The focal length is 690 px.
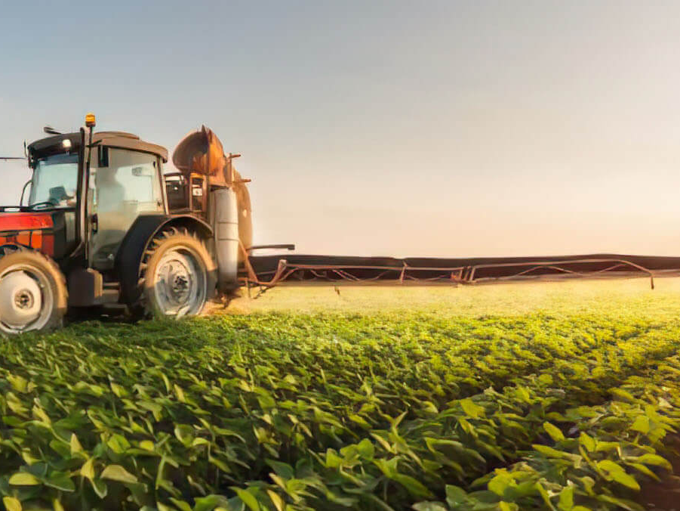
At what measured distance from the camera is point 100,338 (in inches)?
274

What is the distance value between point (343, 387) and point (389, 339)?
9.84 feet

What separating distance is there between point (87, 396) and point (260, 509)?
7.65ft

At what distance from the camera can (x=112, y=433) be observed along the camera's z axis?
336 cm

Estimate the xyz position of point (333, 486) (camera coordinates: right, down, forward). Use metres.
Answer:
(-0.04, 1.02, 3.00)

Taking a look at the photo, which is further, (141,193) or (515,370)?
(141,193)

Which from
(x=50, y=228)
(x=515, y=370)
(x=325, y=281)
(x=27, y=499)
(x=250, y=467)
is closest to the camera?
(x=27, y=499)

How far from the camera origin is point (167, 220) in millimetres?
9199

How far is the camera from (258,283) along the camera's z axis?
38.6 ft

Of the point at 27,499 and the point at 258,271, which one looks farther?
the point at 258,271

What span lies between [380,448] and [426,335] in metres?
5.11

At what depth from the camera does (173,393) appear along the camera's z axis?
4475 mm

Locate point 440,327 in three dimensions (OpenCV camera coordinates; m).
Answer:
(1.37, 1.03, 9.81)

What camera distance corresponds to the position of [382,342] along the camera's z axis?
296 inches

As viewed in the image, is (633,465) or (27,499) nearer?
(27,499)

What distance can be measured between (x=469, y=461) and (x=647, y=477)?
1.06 meters

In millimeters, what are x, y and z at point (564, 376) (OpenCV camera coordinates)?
(2009, 1107, 6465)

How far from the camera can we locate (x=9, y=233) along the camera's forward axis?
8.50 m

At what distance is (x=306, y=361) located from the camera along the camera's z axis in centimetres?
599

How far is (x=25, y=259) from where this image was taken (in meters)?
7.86

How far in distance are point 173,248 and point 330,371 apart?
15.1 ft

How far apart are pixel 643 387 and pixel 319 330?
402 cm

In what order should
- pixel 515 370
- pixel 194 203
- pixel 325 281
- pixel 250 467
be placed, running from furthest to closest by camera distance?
pixel 325 281 → pixel 194 203 → pixel 515 370 → pixel 250 467
